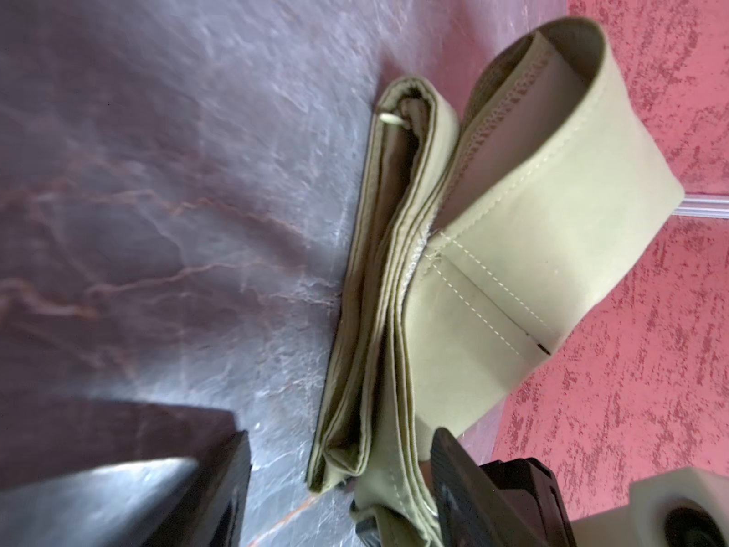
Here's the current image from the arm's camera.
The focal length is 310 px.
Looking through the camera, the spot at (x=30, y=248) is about 4.8 cm away.
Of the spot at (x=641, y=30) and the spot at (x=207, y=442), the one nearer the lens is the spot at (x=207, y=442).
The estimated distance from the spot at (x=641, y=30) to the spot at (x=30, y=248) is 64.7 cm.
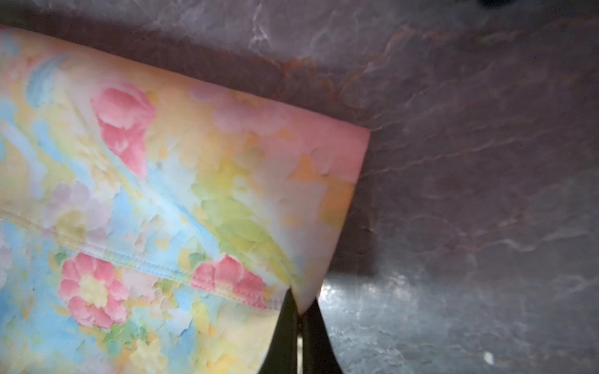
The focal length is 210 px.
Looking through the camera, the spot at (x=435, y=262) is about 10.0 cm away.
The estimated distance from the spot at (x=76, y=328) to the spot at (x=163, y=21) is 17.0 cm.
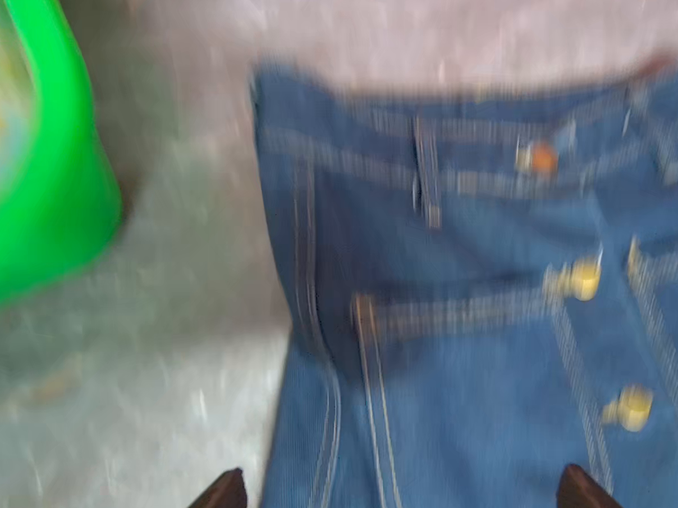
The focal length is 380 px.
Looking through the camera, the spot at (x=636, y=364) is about 18.1 cm away.
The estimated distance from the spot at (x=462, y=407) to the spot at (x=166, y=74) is 25.7 cm.
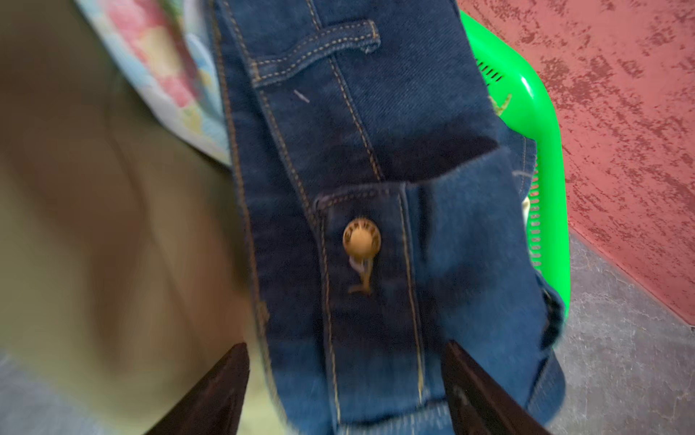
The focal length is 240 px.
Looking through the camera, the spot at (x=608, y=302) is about 41.3 cm away.
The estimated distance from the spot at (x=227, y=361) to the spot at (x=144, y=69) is 12.7 cm.
